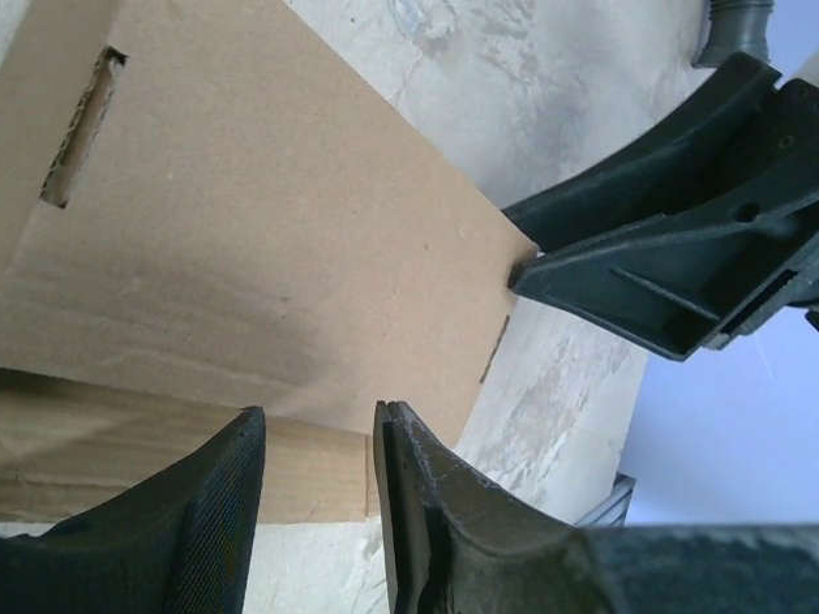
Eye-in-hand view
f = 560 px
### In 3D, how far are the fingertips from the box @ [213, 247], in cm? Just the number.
5.2

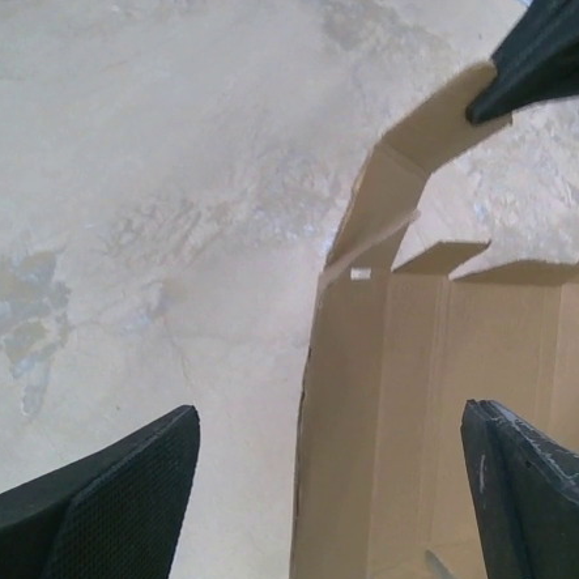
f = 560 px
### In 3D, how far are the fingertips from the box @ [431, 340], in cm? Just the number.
19.1

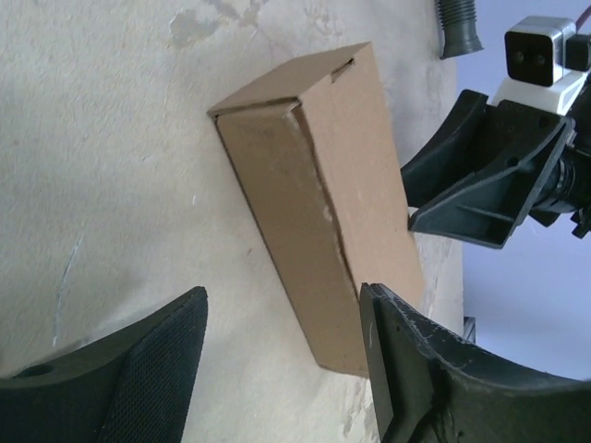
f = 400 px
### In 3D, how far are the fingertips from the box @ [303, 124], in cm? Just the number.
6.8

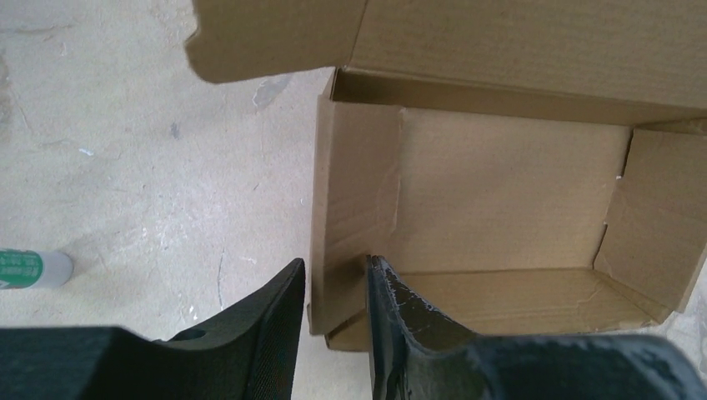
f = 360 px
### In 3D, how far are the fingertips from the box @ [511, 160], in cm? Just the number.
11.1

